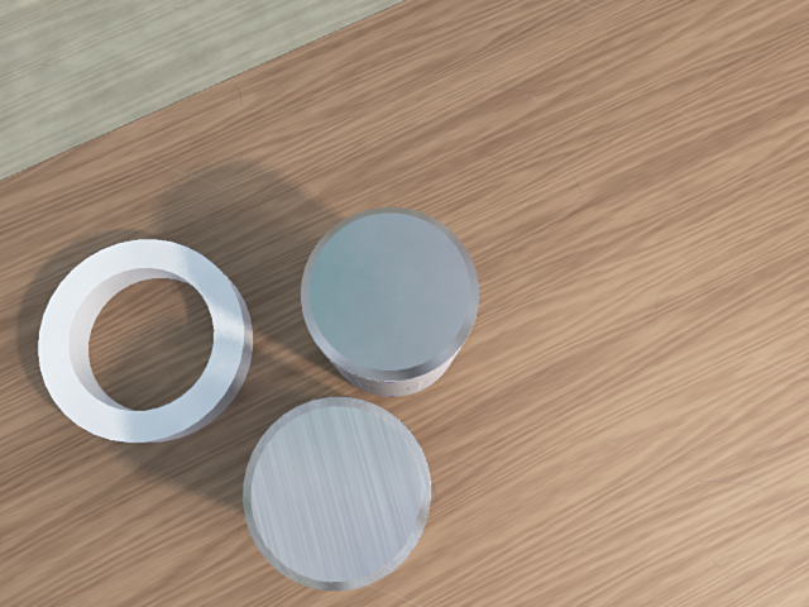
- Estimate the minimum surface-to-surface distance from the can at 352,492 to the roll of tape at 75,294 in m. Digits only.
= 0.042
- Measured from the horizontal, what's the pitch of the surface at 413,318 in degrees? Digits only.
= 0
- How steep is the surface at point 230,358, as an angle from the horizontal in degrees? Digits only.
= 0
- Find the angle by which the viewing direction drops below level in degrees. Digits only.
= 79
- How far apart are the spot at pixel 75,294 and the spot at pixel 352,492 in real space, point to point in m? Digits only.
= 0.201
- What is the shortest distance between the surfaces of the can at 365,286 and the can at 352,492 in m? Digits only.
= 0.008
